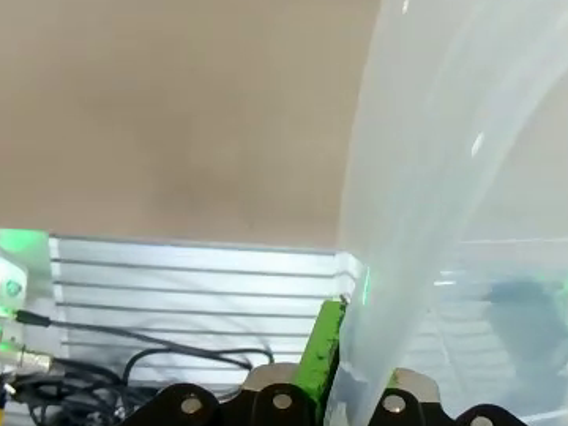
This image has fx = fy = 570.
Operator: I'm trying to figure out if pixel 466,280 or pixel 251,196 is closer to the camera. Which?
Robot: pixel 466,280
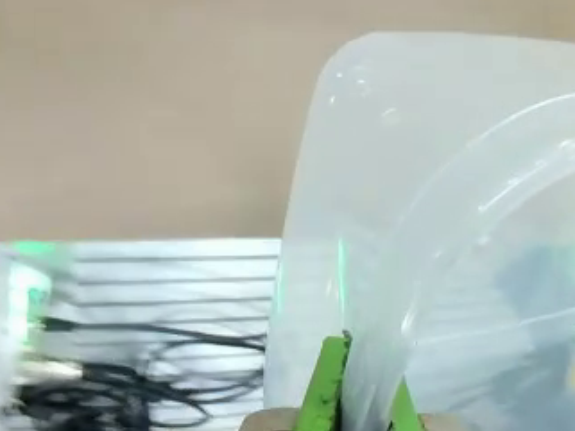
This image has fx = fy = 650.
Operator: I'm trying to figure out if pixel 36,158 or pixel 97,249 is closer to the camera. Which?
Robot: pixel 36,158
